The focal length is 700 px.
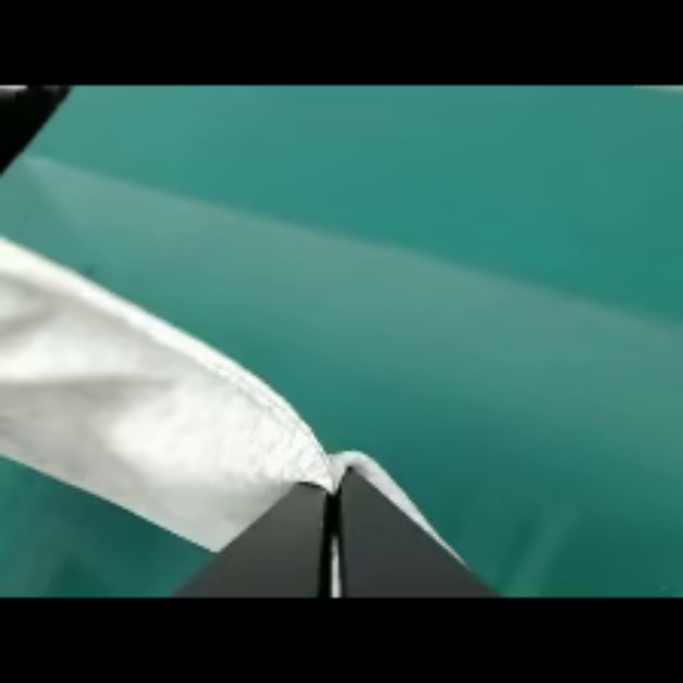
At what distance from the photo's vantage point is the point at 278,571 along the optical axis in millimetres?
111

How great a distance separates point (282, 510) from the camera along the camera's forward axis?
13.6cm

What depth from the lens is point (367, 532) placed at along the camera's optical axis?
0.126m

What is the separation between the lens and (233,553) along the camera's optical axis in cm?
11.7

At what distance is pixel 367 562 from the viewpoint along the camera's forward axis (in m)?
0.115

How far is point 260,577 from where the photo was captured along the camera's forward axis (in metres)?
0.108

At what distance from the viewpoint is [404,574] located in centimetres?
10.9

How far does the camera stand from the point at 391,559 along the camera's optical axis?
0.114m

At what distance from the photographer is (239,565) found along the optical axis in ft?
0.369

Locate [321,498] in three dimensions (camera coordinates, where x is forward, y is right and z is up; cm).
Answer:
(14.3, 0.5, -2.4)
